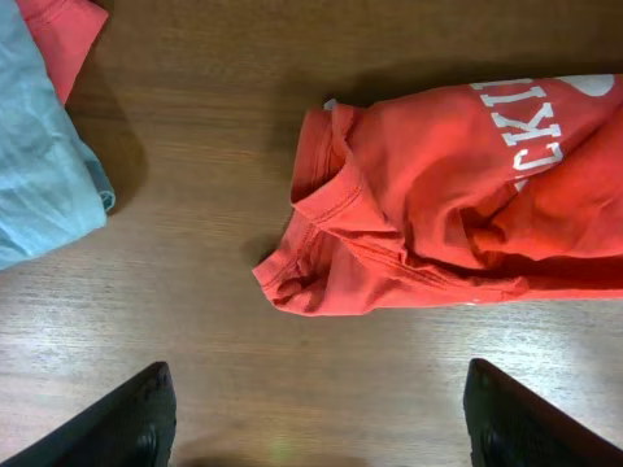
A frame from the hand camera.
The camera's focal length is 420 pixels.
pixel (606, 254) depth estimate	29.2 cm
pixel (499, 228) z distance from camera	28.9 cm
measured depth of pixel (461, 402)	36.8 cm
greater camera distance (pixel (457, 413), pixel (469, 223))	pixel (457, 413)
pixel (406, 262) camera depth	29.1 cm
